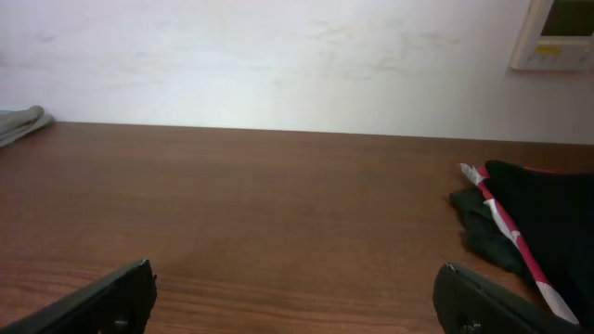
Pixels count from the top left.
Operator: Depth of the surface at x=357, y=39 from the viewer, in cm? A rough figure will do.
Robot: 53 cm.
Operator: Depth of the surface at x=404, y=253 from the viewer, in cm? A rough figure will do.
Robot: 34 cm.
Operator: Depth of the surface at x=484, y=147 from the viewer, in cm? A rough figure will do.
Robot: 57 cm.
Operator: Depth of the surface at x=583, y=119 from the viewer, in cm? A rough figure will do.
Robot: 56 cm.
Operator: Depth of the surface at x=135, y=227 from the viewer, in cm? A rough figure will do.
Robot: 37 cm.
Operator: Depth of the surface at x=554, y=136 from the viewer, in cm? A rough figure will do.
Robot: 59 cm.
